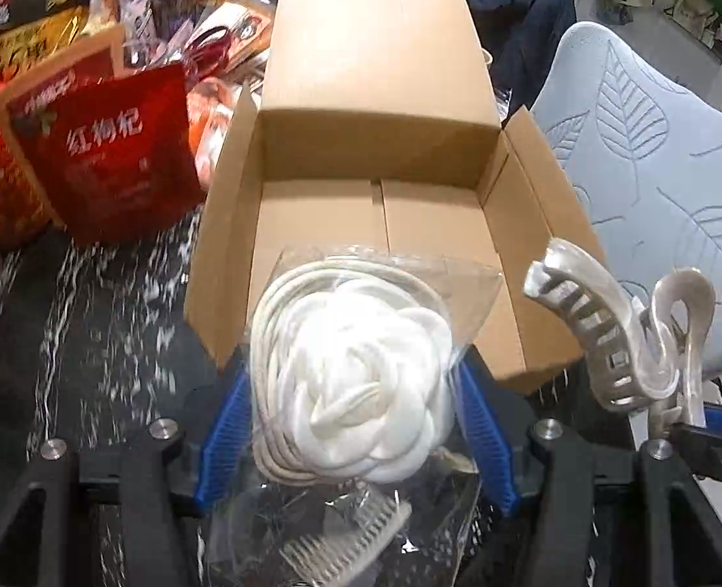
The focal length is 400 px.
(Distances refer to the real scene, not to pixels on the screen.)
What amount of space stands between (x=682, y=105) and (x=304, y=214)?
44.8cm

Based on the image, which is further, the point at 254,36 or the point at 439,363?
the point at 254,36

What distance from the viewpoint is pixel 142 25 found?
1.344 feet

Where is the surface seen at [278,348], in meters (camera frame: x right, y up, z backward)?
(-0.026, -0.017, -0.122)

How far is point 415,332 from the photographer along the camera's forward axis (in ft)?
0.41

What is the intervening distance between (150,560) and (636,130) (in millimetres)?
514

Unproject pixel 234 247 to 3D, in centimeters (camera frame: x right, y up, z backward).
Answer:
(-8.8, 3.1, -26.7)

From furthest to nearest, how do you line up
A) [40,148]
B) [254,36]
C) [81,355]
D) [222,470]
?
[254,36]
[81,355]
[40,148]
[222,470]

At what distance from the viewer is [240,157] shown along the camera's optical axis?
27.6 cm

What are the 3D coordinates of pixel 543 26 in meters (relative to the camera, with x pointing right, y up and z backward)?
(0.280, 0.391, -0.452)

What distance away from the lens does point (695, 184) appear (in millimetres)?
307

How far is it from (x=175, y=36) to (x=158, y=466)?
0.57 meters

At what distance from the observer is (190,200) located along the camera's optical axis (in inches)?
14.05

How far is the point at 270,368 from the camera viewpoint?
120 millimetres

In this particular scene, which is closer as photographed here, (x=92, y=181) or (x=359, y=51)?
(x=92, y=181)

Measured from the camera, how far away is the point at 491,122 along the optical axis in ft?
1.16

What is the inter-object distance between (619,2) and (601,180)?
1.74 metres

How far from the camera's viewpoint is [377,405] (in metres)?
0.11

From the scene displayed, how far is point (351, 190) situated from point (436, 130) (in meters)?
0.11

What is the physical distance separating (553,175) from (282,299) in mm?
261

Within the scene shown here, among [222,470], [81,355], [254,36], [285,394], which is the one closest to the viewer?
[222,470]

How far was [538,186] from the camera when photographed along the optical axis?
0.31 meters

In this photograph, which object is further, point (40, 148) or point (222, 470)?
point (40, 148)
